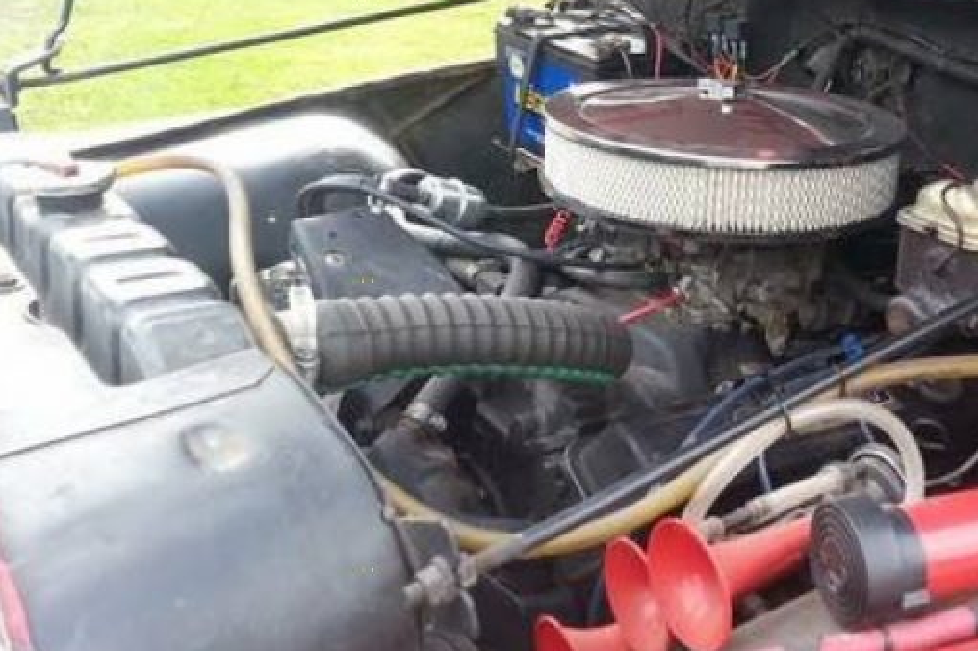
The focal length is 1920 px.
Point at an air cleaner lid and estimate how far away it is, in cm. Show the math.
Pixel: (722, 122)
Edge pixels: (545, 110), (903, 133)
Apparent span = √((903 − 545)² + (133 − 110)²) = 359 px
True span ≈ 35.7 cm
Depth = focal length × true span / apparent span = 1920 × 35.7 / 359 = 190.9 cm
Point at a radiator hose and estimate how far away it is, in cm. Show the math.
Pixel: (463, 338)
Edge pixels: (316, 334), (628, 338)
Apparent span = √((628 − 316)² + (338 − 334)²) = 312 px
True span ≈ 27.1 cm
Depth = focal length × true span / apparent span = 1920 × 27.1 / 312 = 166.8 cm
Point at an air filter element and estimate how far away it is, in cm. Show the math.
Pixel: (719, 156)
Edge pixels: (545, 145), (896, 168)
Apparent span = √((896 − 545)² + (168 − 145)²) = 352 px
True span ≈ 32.8 cm
Depth = focal length × true span / apparent span = 1920 × 32.8 / 352 = 178.9 cm
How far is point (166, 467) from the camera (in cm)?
130.9
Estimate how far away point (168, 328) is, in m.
1.44
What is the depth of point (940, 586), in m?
1.37
